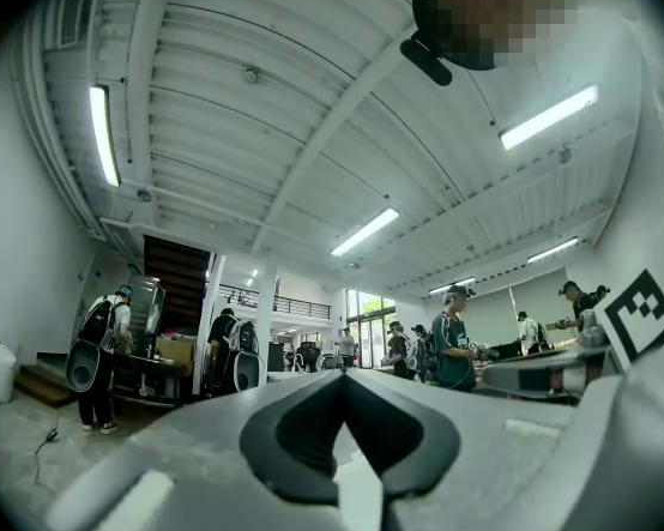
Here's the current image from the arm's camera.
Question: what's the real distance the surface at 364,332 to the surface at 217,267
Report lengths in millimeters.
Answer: Close to 4561 millimeters.

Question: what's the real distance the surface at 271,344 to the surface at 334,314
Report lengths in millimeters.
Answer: Close to 2688 millimeters.

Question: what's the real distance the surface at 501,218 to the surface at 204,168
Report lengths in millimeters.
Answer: Close to 3984 millimeters.

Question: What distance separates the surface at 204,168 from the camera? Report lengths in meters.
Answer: That's 1.613 meters.

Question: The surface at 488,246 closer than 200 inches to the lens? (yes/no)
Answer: yes

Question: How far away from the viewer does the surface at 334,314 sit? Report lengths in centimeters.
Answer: Estimated at 529.9 centimeters.

